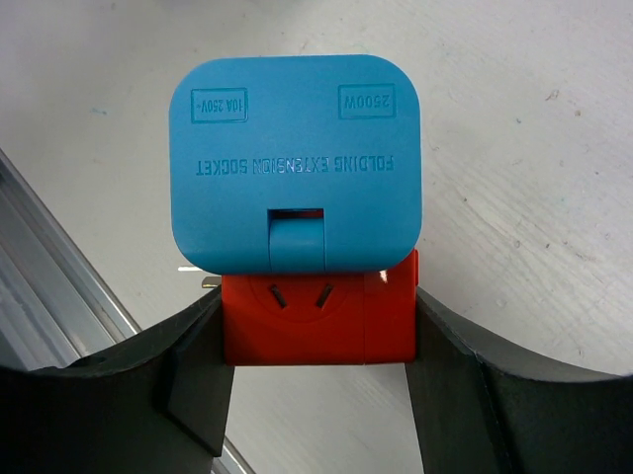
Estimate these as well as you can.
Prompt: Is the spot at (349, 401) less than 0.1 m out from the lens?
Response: No

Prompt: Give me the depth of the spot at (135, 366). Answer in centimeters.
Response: 6.8 cm

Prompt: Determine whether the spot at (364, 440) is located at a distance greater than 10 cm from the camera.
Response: Yes

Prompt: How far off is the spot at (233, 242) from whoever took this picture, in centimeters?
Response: 9.6 cm

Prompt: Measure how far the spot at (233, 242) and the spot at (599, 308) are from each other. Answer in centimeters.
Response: 18.2 cm

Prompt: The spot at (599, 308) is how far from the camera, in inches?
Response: 7.3 in

